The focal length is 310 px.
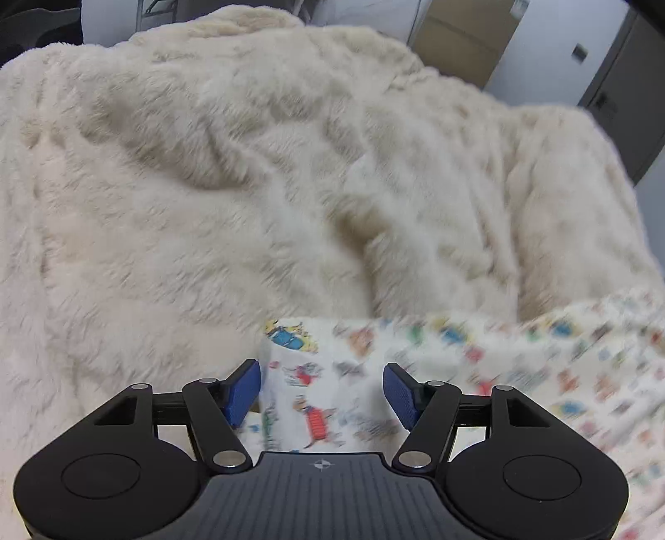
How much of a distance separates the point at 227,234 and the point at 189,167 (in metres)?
0.073

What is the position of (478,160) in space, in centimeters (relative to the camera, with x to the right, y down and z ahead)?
(21.9, -18.1, 37.0)

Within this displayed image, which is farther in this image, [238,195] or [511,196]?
[511,196]

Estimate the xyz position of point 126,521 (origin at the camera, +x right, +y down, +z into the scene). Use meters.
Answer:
(-0.034, 0.041, 0.034)

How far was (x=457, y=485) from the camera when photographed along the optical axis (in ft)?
0.158

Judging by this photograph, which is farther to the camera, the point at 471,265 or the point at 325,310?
the point at 471,265

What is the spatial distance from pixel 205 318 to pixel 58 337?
95mm

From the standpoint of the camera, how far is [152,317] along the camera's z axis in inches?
6.25

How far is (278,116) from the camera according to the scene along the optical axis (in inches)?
10.01

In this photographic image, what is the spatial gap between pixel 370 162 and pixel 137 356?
0.252m

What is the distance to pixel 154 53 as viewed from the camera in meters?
0.217

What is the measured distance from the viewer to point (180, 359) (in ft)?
0.492

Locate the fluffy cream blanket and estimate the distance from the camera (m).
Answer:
(207,187), 0.225 m

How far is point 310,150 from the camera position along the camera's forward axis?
0.858 ft

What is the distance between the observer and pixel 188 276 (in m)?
0.182

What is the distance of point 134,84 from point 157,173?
0.094m

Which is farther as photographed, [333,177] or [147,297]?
[333,177]

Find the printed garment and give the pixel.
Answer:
(457, 374)

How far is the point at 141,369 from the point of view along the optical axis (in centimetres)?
13.9
